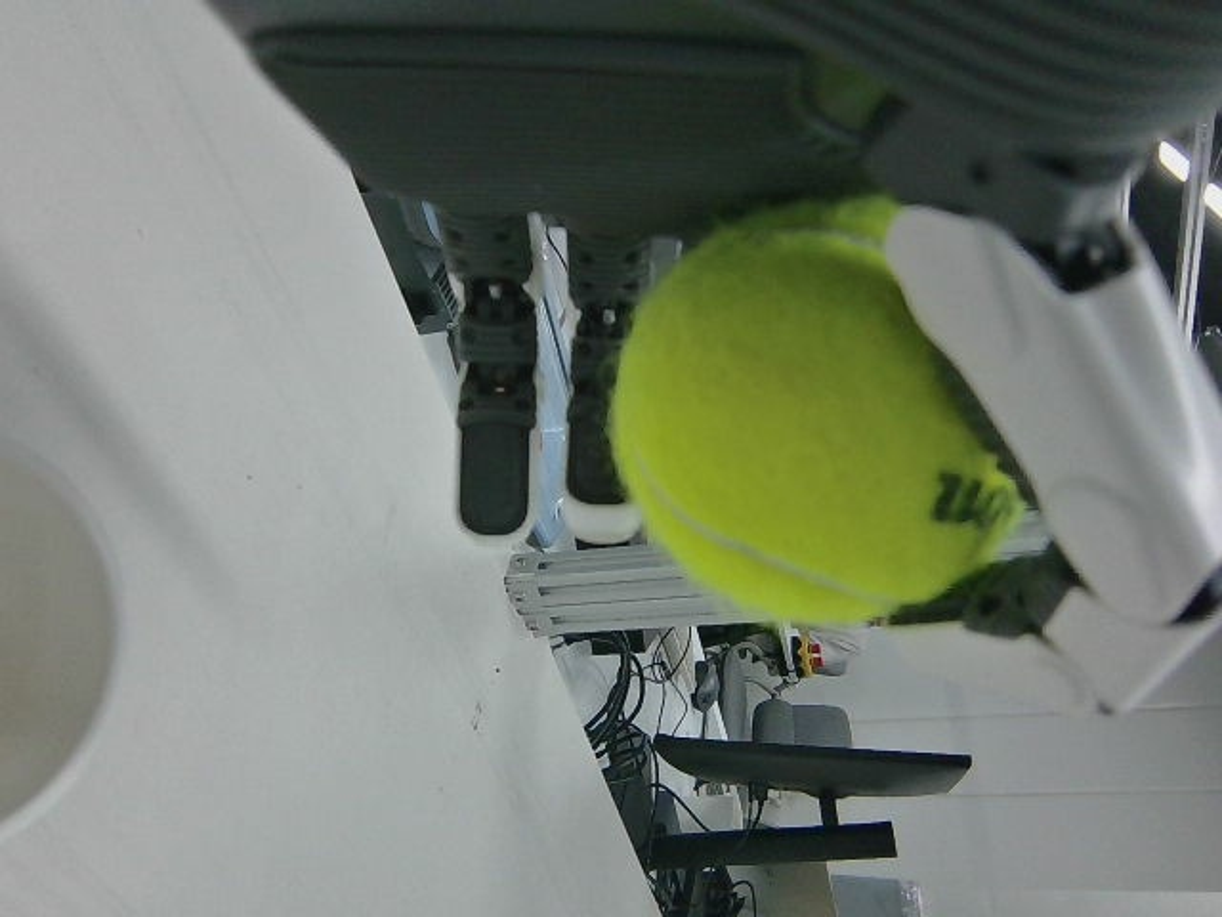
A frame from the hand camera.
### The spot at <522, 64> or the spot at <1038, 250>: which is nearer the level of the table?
the spot at <522, 64>

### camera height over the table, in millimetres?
approximately 288 mm

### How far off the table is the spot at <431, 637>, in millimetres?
approximately 0 mm

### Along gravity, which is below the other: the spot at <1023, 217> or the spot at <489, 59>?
the spot at <489, 59>

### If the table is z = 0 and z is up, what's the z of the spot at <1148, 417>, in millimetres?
approximately 313 mm

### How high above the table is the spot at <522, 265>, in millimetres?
approximately 232 mm

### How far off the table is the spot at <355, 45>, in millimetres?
approximately 247 mm

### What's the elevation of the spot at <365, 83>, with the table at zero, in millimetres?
approximately 246 mm

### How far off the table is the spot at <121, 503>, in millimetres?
approximately 0 mm

